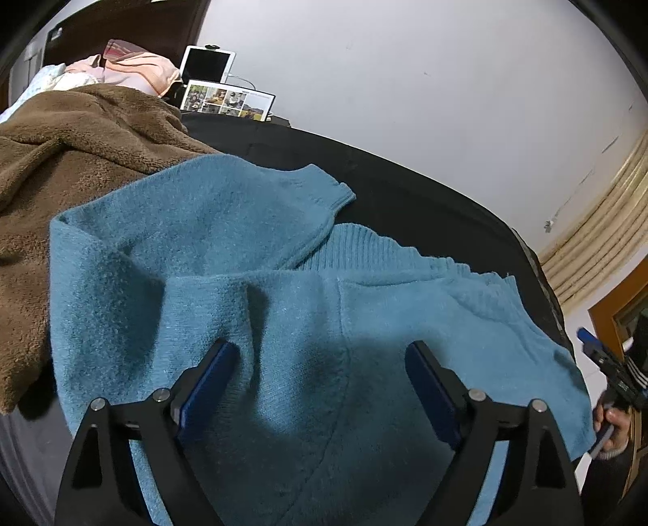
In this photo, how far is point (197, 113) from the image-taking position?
0.954ft

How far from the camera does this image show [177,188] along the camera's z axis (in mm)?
133

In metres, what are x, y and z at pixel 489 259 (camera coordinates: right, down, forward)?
(0.297, -0.027, 0.360)

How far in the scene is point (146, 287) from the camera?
10.4cm

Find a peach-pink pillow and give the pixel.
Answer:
[138, 69]

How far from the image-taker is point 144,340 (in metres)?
0.098

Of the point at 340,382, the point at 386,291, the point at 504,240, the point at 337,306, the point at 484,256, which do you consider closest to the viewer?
the point at 340,382

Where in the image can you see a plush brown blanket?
(77, 162)

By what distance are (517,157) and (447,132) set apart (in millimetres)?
336

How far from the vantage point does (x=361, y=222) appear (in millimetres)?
266

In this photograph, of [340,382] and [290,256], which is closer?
[340,382]

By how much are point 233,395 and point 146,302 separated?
2.53 inches

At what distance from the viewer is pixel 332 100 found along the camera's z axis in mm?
736

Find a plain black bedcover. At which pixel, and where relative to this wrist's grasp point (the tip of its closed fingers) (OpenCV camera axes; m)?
(425, 198), offset (0.180, -0.164, 0.249)

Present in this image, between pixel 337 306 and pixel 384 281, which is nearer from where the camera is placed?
pixel 337 306

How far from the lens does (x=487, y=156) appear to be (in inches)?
28.90

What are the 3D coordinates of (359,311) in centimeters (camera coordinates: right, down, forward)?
(2.8, 2.5, 17.1)

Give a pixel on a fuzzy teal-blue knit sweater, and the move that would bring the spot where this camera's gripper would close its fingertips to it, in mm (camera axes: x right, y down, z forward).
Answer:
[251, 308], offset (-38, -16, 5)

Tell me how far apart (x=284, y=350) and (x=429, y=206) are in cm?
34.9

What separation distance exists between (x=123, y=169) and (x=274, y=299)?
13.6 centimetres

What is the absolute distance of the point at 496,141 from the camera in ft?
2.208
